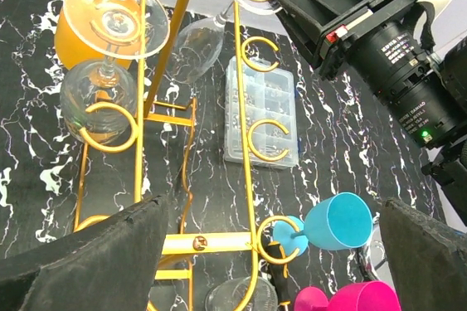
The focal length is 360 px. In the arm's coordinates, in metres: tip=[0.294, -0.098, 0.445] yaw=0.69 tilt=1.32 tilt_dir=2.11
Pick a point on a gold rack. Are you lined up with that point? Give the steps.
Gold rack: pixel (185, 244)
Going straight down, the gripper lands at: (193, 240)
Error right in the image: about -0.005 m
Error up in the image: about -0.003 m
Image right, in the arm's axes = (cos(yaw), sin(yaw)) = (cos(0.69), sin(0.69)) = (0.771, 0.637)
Image up, in the arm's axes = (-sin(yaw), cos(yaw)) = (-0.637, 0.771)
Move = error right * image right + error up * image up = -0.005 * (0.771, 0.637) + (-0.003) * (-0.637, 0.771) = (-0.002, -0.005) m
Target = tip + move = (0.294, -0.098) + (-0.002, -0.005) = (0.292, -0.103) m
Distance to move = sqrt((-0.002)^2 + (-0.005)^2) = 0.005 m
Lined up (within 0.02 m)? 0.005 < 0.02, so yes
